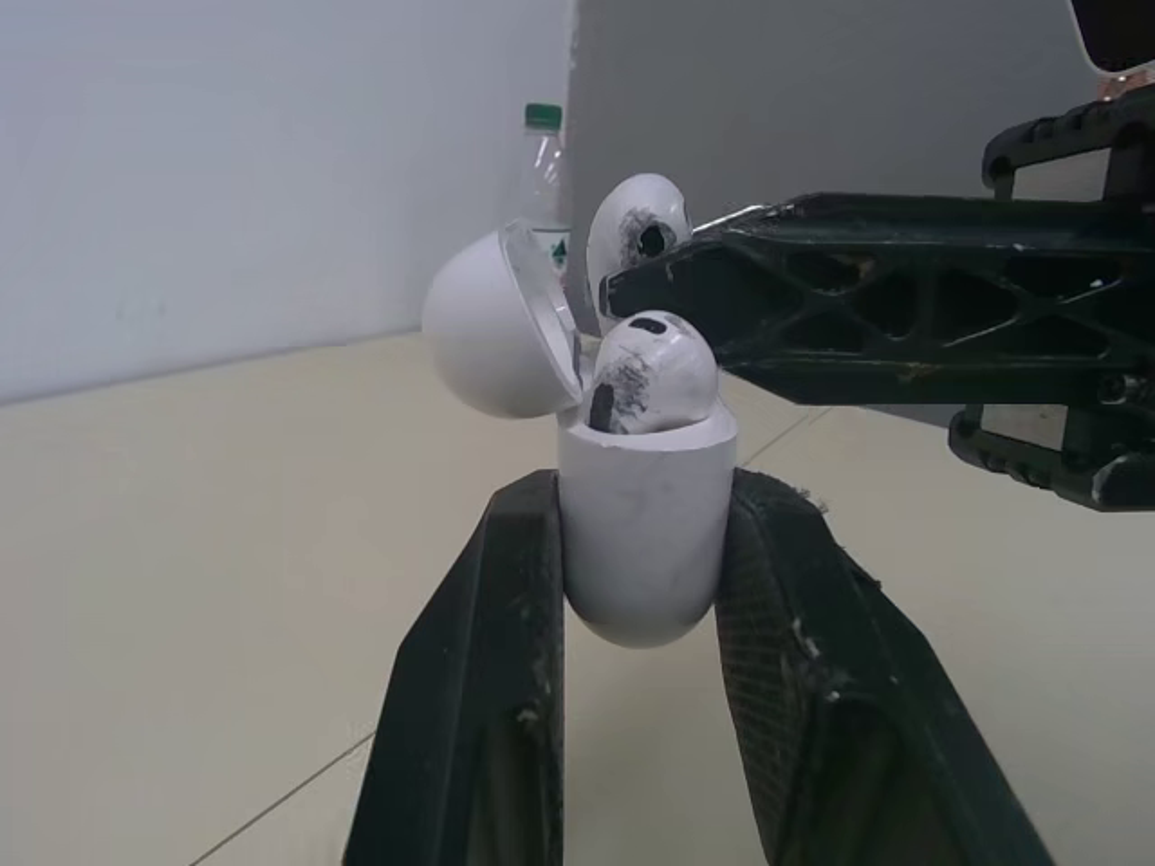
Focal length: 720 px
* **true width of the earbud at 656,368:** 0.013m
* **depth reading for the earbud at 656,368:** 0.074m
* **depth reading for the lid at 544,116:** 0.612m
